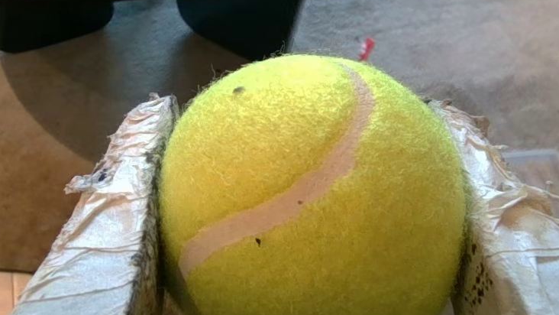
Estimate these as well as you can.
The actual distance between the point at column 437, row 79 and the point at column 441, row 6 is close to 0.216 m.
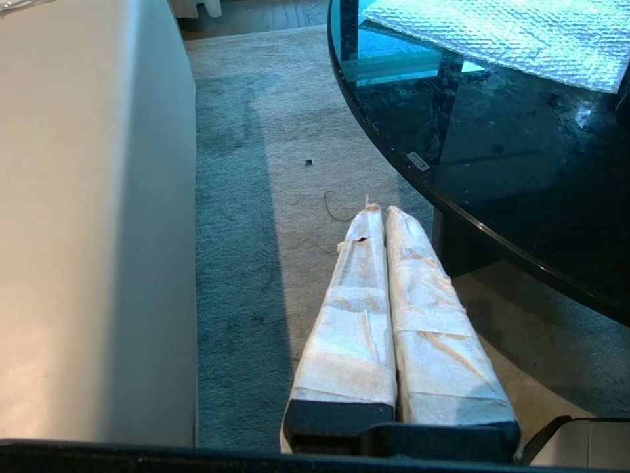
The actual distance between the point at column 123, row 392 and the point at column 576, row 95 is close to 0.514 m.
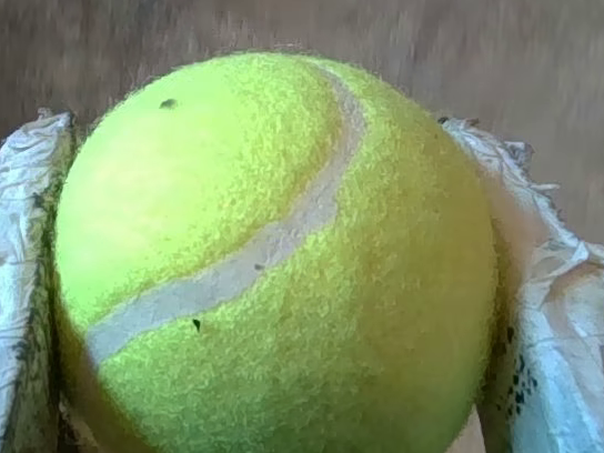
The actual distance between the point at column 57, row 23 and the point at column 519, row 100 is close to 0.389 m.
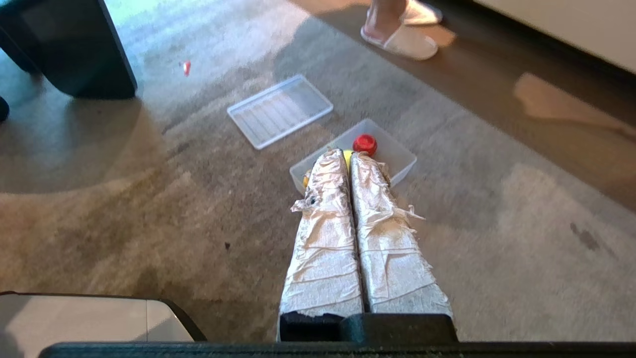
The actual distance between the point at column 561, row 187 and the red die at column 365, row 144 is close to 0.538 m.
